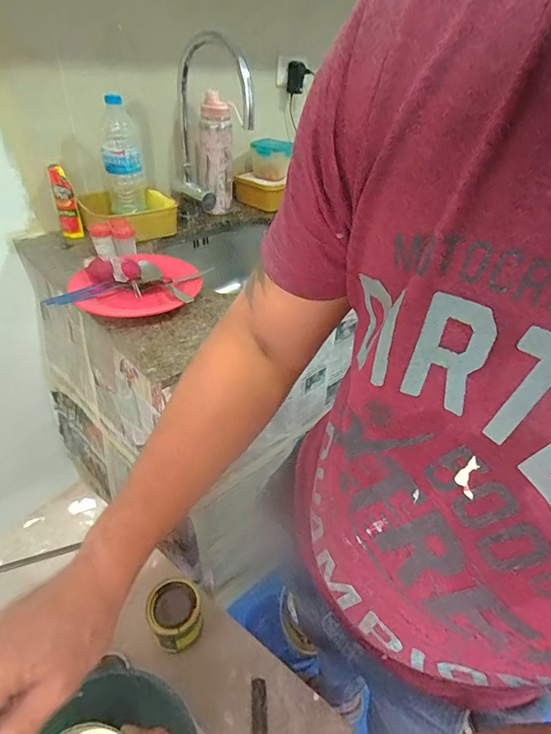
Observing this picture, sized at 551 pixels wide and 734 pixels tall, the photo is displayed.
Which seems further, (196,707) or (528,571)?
(196,707)

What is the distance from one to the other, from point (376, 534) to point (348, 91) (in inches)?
10.63

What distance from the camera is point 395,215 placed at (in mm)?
209

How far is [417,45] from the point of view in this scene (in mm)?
181

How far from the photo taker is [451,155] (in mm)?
184

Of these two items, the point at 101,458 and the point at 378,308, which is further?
the point at 101,458

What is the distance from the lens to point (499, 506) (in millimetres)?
218

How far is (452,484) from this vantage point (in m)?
0.24

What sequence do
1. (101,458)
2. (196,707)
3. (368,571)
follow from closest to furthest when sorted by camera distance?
(368,571), (196,707), (101,458)

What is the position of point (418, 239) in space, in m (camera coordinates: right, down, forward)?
(0.071, -0.063, 0.204)

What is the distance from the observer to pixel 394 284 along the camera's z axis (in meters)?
0.23

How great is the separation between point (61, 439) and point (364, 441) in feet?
3.88

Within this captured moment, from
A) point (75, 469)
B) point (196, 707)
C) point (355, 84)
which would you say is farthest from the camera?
point (75, 469)

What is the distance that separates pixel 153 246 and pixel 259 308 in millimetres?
710

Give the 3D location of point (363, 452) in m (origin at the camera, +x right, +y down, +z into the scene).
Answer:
(0.062, 0.061, 0.291)

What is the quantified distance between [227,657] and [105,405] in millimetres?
534

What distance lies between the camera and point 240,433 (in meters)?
0.38

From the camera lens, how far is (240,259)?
1149 mm

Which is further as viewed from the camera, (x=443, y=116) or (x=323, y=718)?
(x=323, y=718)

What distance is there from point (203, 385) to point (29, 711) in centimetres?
25.9

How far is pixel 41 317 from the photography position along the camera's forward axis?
97.7 centimetres

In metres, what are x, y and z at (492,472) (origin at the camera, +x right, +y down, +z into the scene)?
(0.117, 0.057, 0.221)

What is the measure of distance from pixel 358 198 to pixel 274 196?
0.95 metres
